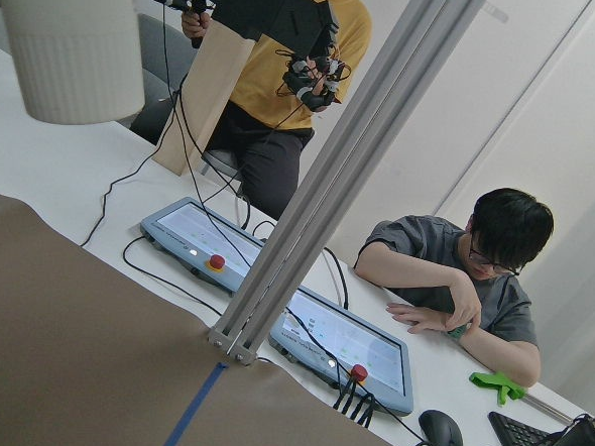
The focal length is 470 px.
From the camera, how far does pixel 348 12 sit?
1.61 m

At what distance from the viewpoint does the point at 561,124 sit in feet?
7.26

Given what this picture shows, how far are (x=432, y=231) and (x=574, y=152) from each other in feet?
4.32

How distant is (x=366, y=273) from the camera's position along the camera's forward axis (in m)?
1.29

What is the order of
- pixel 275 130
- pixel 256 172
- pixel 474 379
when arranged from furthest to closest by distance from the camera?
pixel 275 130, pixel 256 172, pixel 474 379

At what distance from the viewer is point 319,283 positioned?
3.731ft

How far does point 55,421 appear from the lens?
0.43 metres

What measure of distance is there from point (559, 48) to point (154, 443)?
234.7 centimetres

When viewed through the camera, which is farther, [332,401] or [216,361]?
[332,401]

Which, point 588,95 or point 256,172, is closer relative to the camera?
point 256,172

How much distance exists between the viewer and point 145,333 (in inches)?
22.55

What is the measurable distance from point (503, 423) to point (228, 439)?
0.73 meters

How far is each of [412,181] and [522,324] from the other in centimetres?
124.1

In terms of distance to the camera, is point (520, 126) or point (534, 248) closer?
point (534, 248)

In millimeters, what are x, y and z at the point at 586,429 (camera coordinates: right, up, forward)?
(485, -346, 787)

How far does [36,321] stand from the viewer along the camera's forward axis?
50.7cm

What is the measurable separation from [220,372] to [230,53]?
812 mm

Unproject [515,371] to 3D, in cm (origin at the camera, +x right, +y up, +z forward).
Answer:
(54.8, -37.3, 117.8)

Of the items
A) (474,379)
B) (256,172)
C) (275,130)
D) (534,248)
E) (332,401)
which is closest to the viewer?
(332,401)

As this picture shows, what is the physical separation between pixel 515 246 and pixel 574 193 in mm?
1402

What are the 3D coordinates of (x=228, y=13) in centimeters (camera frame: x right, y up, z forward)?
(-16.3, 49.5, 109.2)

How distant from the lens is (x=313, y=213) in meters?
0.53

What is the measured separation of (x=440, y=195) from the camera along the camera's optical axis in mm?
2426
